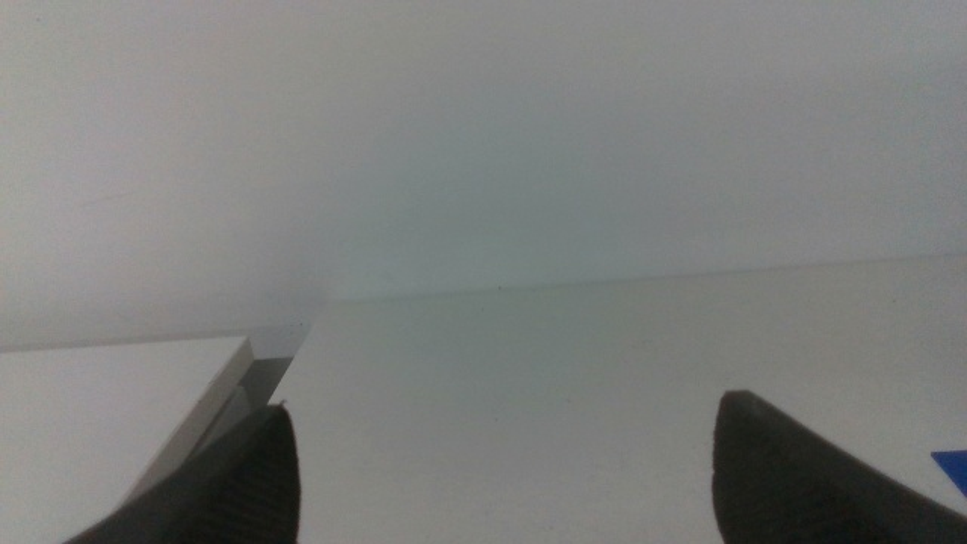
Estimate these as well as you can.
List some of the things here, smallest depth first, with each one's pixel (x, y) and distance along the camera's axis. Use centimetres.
1. white table: [562, 414], 46.3 cm
2. white table: [86, 431], 50.4 cm

